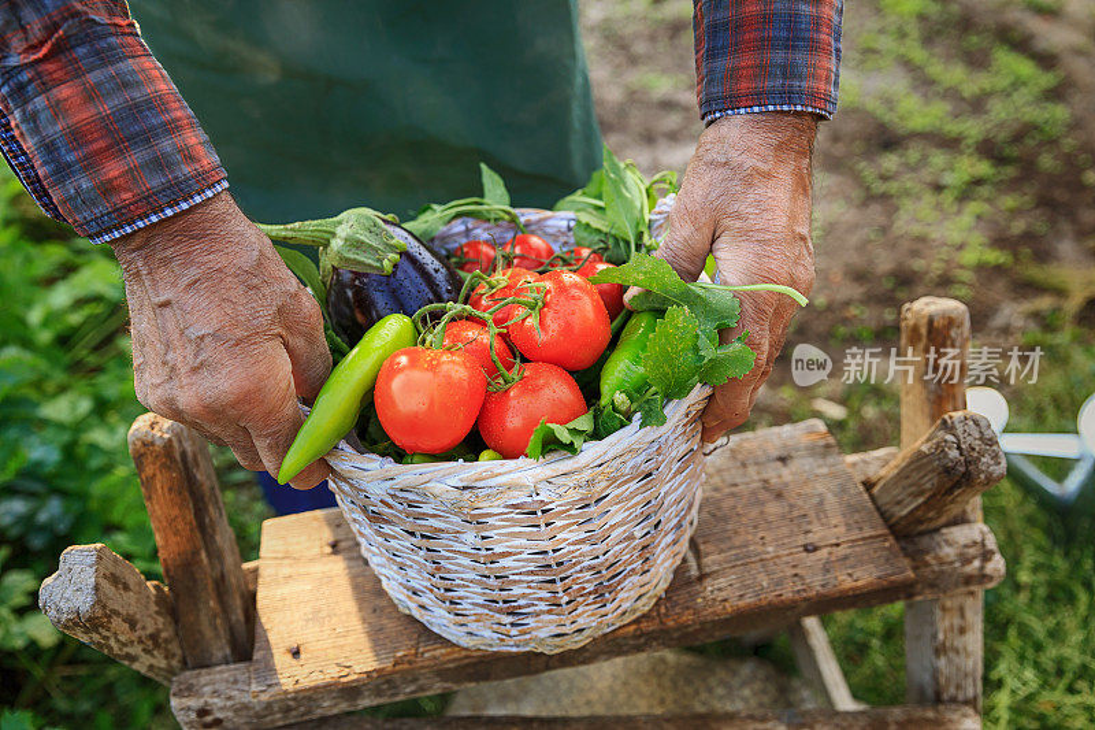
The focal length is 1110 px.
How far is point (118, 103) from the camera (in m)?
0.64
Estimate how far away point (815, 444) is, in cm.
99.5
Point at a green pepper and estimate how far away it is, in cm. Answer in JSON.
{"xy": [346, 393], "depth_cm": 71.2}
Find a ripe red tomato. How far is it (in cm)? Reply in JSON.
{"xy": [529, 407], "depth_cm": 71.1}
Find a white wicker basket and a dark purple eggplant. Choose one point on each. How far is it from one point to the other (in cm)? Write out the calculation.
White wicker basket: pixel (531, 534), depth ≈ 70.4 cm
Dark purple eggplant: pixel (390, 288), depth ≈ 79.9 cm
Gap across the image ≈ 19.3 cm
Depth gap = 79.9 - 70.4 = 9.5 cm
Distance = sqrt(gap across the image^2 + depth gap^2) = sqrt(19.3^2 + 9.5^2) = 21.5 cm
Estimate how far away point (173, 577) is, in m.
0.88
